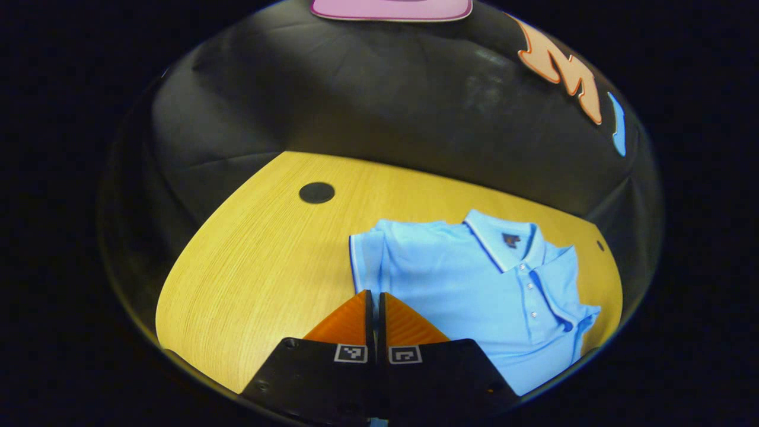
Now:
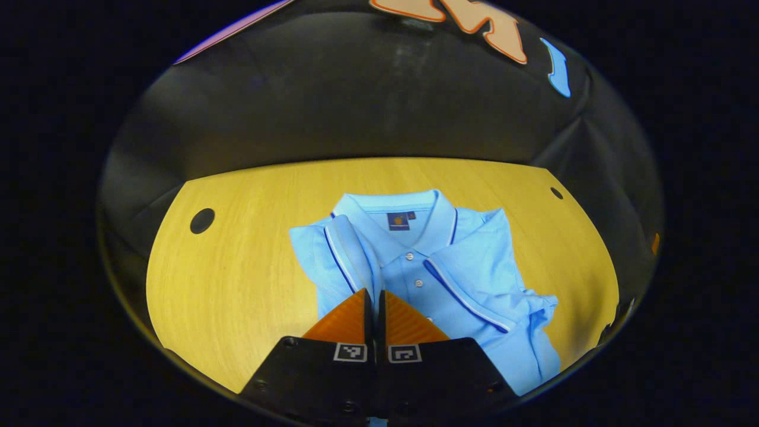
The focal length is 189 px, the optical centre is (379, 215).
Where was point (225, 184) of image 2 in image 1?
[342, 166]
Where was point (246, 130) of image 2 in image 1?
[389, 124]
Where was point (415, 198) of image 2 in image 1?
[519, 226]
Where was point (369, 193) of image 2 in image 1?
[485, 214]
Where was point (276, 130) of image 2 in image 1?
[417, 135]
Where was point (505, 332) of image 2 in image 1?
[569, 331]
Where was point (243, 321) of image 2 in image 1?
hidden
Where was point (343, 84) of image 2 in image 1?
[487, 118]
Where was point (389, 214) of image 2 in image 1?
[503, 234]
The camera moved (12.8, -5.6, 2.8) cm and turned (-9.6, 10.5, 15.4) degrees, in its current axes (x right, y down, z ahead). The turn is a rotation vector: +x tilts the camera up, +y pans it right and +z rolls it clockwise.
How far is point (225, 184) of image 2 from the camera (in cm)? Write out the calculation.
Same point in image 1: (342, 166)
Lens distortion: too large to triangulate
Depth by eye ≈ 25.9 cm
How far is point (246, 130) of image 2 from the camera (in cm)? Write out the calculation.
Same point in image 1: (389, 124)
Lens distortion: too large to triangulate
Depth by eye ≈ 22.0 cm
